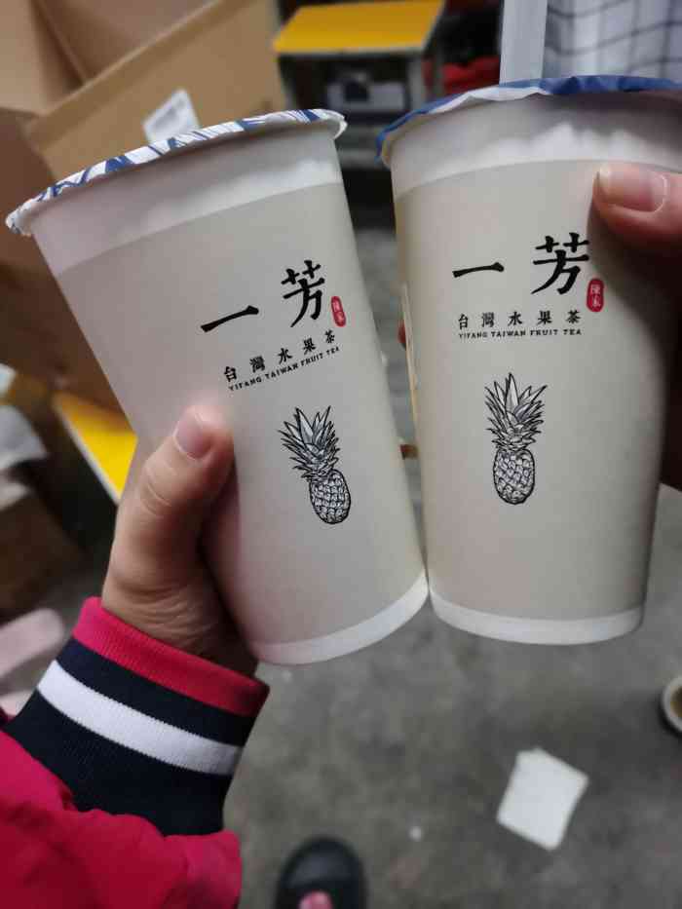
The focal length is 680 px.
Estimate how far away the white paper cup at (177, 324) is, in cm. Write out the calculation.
Edge pixels: (183, 133), (280, 663)
Physical size ≈ 15.9 cm
Size in the image = √((280 − 183)² + (663 − 133)²) = 539 px
Depth = focal length × physical size / size in the image = 680 × 15.9 / 539 = 20.1 cm
